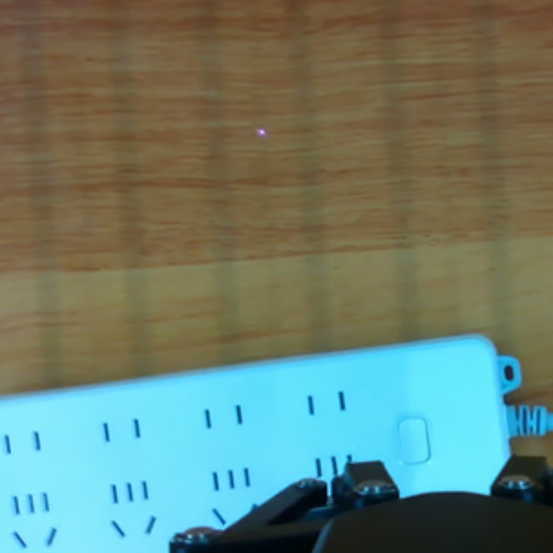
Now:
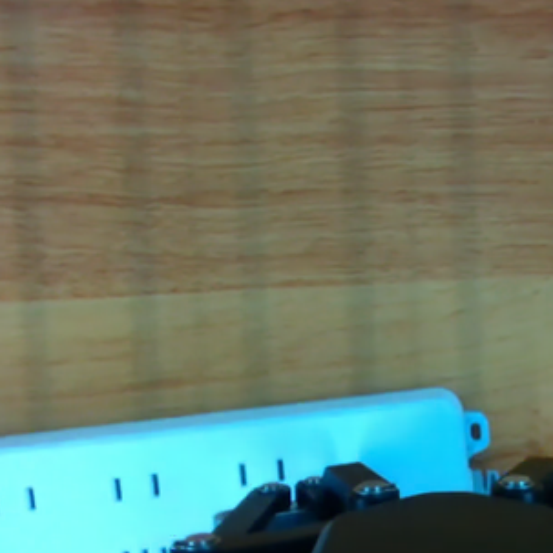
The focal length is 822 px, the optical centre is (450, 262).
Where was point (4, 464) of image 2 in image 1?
[114, 401]
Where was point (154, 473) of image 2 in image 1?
[237, 405]
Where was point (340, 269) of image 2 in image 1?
[388, 235]
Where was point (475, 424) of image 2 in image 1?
[508, 366]
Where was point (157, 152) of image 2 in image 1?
[234, 141]
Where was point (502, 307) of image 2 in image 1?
[529, 264]
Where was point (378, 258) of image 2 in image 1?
[420, 224]
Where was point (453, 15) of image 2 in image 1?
[478, 15]
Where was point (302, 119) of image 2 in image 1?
[352, 109]
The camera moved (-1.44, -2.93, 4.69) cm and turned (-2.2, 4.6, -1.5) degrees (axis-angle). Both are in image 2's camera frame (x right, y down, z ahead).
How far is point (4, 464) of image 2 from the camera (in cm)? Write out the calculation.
Match in image 1: (114, 401)
Lens distortion: small
Corrected for the turn = (114, 401) rotated by (2.2, -4.6, 1.5) degrees = (33, 363)
Shift in y = 363 - 464 = -101 px
Pixels from centre = 363 - 262 = 101 px
Depth = (focal length · move down - pixels from centre · move ahead) / shift = (822 · (-2.93) - 101 · 4.69) / (-101) = (-2408.46 - 473.69) / (-101) = -2882.15 / (-101) = 28.5 cm
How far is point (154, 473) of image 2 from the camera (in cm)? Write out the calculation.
Match in image 1: (237, 405)
Lens distortion: small
Corrected for the turn = (237, 405) rotated by (2.2, -4.6, 1.5) degrees = (163, 369)
Shift in y = 369 - 473 = -104 px
Pixels from centre = 369 - 262 = 107 px
Depth = (focal length · move down - pixels from centre · move ahead) / shift = (822 · (-2.93) - 107 · 4.69) / (-104) = (-2408.46 - 501.83) / (-104) = -2910.29 / (-104) = 28.0 cm
